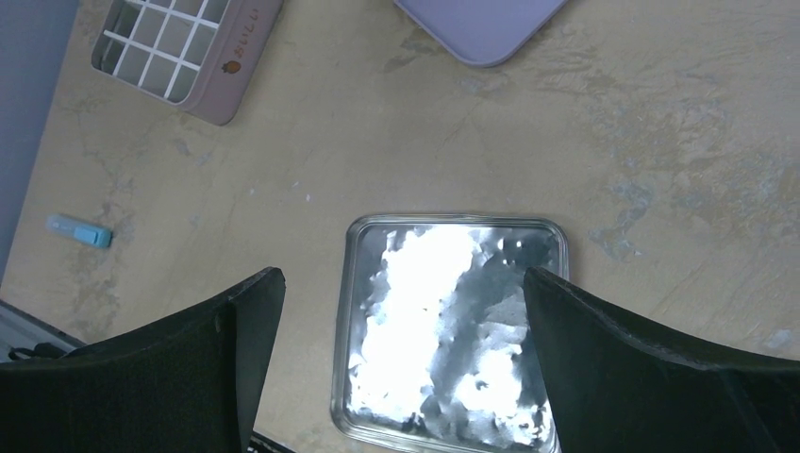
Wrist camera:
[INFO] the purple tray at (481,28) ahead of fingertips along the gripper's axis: 10.9 in
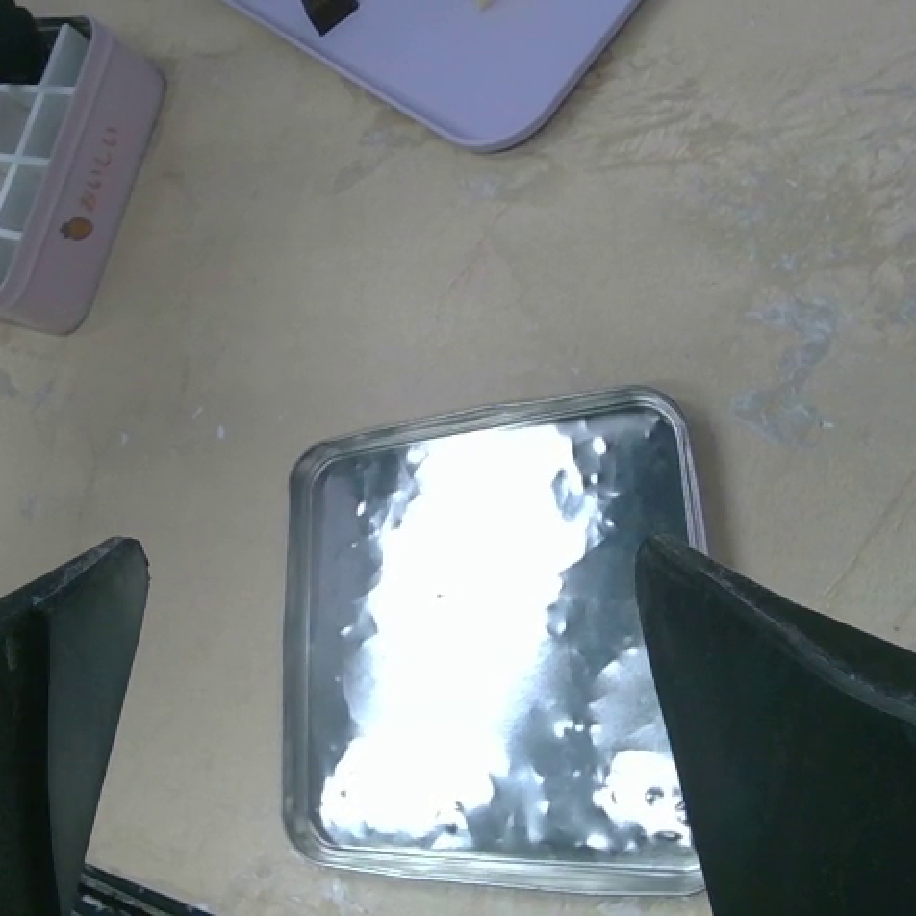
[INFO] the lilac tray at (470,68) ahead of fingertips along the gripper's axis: 13.0 in
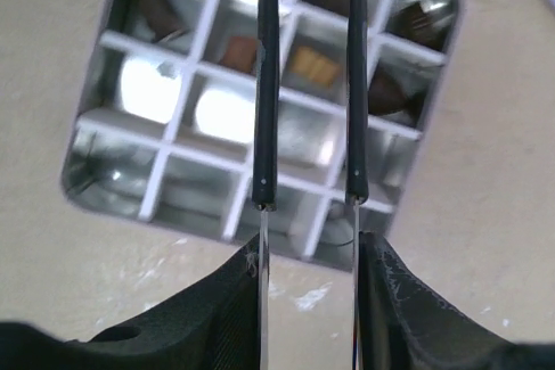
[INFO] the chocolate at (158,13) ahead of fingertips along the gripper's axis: 6.0 in
